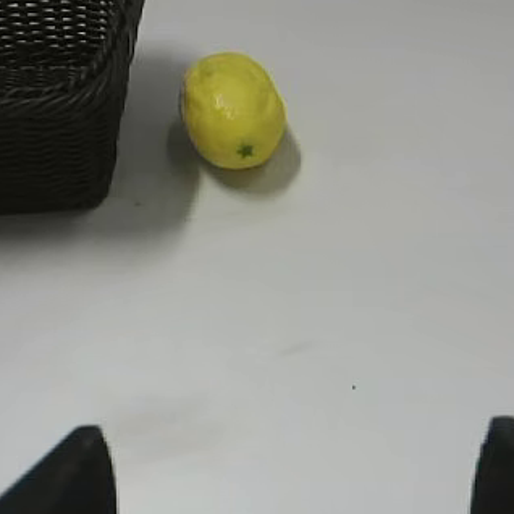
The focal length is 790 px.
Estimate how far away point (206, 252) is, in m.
0.476
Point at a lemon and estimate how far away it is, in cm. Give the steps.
Position in the image: (233, 110)
Endpoints: (205, 57), (260, 166)
Size in the image = sqrt((260 - 205)^2 + (166 - 57)^2) = 122 px
Actual size ≈ 7.7 cm
Depth = focal length * actual size / size in the image = 790 * 7.7 / 122 = 49.9 cm
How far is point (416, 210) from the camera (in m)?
0.479
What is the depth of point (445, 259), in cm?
45.4
